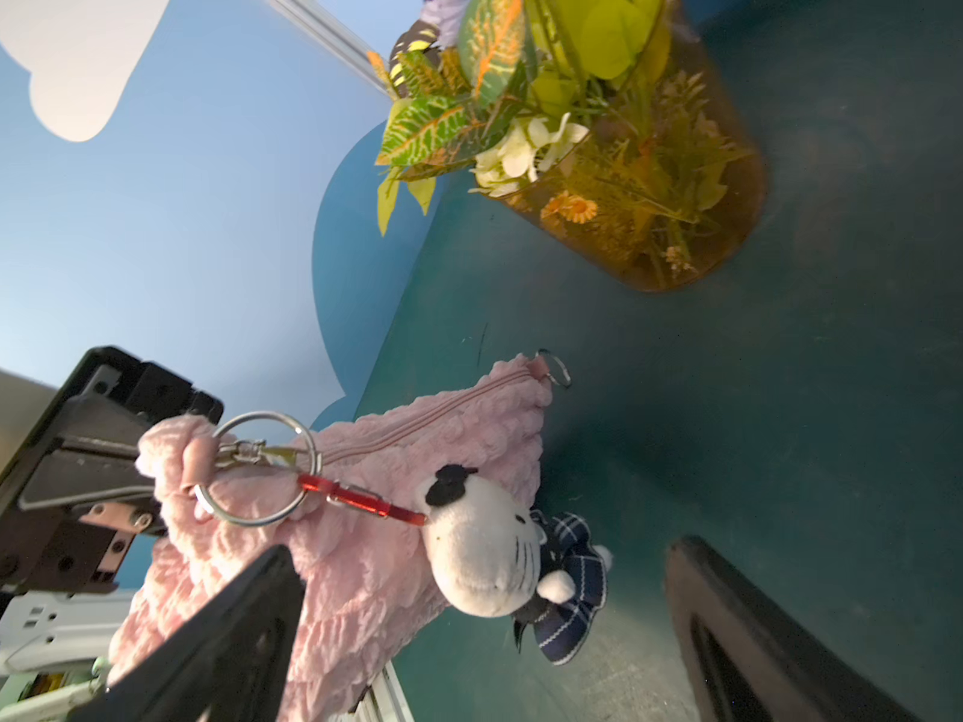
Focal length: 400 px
Estimate depth: the decoration near (486, 556).

16.6 centimetres

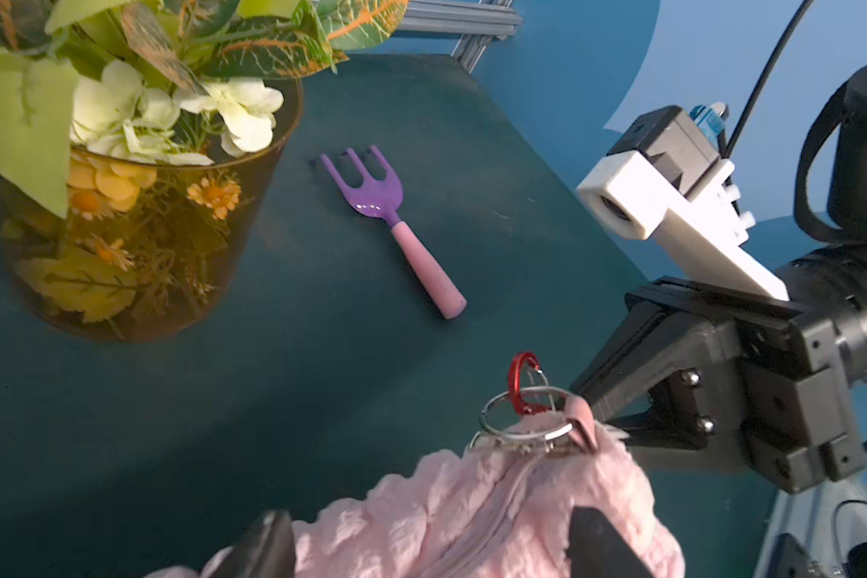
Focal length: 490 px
Estimate depth: the toy fork near (395, 229).

47.2 centimetres

